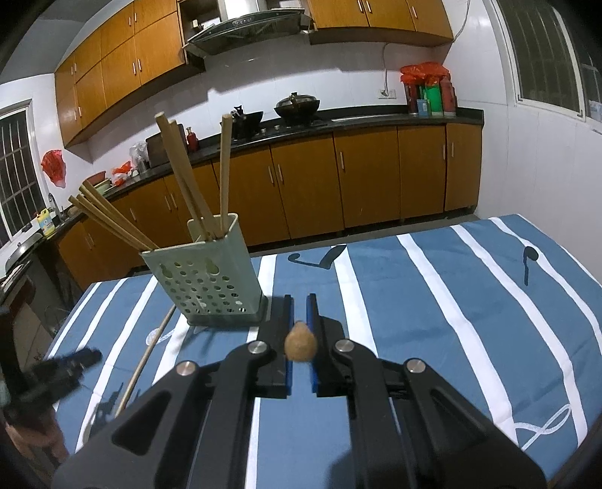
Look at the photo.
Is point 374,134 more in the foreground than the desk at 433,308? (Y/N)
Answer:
N.
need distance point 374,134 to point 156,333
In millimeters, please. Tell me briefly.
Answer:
It's about 1424 mm.
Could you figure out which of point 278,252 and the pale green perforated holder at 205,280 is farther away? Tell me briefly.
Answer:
Point 278,252 sits farther back.
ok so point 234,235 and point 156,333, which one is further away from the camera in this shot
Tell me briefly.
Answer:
Point 156,333 is the farther one.
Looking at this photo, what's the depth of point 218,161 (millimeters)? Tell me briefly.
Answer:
1317 mm, roughly.
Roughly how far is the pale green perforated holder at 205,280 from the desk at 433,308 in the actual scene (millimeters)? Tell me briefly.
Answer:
Roughly 297 mm in a straight line.
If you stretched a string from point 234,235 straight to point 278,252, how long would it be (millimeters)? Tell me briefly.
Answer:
The distance is about 1359 mm.
